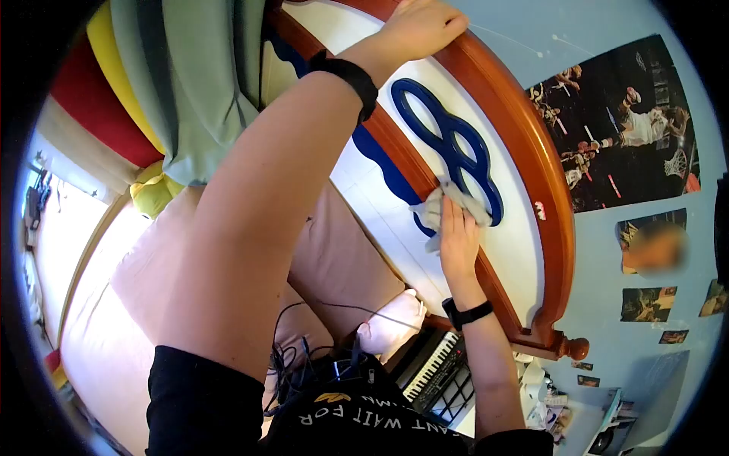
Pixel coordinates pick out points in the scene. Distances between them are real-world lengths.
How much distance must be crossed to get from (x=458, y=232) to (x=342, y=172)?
1.446 feet

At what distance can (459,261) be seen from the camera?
1.251 feet

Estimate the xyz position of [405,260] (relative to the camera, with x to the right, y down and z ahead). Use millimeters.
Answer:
(99, 96, 785)

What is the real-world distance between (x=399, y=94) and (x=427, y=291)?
0.679 m

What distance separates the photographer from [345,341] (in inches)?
28.85

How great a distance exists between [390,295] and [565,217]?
65.4cm

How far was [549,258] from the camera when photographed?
318 millimetres

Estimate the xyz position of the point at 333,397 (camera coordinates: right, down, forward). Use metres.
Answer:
(-0.049, 0.188, 0.215)

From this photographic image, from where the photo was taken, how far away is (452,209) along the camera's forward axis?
39.2 centimetres

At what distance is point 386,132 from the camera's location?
1.334 feet

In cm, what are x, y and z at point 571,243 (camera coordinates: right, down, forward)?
(30.5, 1.8, 27.1)

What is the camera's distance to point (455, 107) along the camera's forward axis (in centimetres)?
29.1

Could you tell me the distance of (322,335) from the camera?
65.8 centimetres

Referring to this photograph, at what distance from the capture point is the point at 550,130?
0.311 meters

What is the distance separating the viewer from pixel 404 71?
302mm
